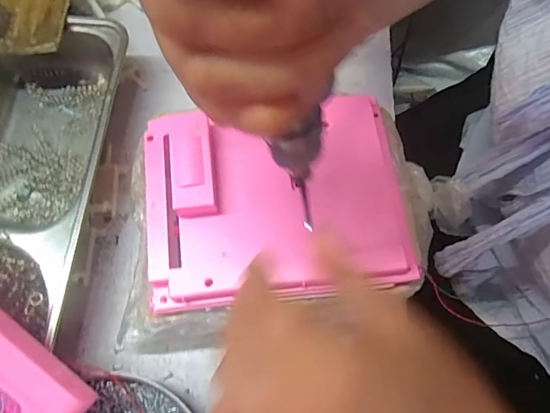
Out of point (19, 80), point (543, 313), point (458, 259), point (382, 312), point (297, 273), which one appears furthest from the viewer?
point (19, 80)

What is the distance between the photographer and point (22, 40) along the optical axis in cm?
31.8

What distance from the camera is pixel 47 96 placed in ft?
1.149

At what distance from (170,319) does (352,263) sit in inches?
4.52

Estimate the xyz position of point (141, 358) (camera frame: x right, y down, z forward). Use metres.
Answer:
(-0.087, 0.100, 0.291)

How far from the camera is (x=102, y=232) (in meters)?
0.320

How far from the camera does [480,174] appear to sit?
0.943 ft

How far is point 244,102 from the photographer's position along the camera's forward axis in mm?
129

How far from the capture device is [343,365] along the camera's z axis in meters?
0.158

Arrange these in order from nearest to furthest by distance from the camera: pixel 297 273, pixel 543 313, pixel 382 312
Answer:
1. pixel 382 312
2. pixel 297 273
3. pixel 543 313

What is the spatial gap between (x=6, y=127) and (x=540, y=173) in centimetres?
38.0

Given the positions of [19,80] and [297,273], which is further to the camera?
[19,80]

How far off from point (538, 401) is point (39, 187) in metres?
0.441

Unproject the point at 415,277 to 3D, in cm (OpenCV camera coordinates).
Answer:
(8.6, 4.3, 26.9)

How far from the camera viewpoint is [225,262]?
10.12 inches

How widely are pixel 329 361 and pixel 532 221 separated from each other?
0.475 ft

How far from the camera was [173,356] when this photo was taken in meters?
0.294

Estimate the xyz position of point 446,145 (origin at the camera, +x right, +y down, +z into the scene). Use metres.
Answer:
(0.194, -0.069, 0.495)

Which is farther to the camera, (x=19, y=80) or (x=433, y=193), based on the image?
(x=19, y=80)

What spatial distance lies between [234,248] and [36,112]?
0.695 ft

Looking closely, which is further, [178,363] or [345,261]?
[178,363]

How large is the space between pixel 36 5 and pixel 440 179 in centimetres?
32.5

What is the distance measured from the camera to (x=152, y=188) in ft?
0.905
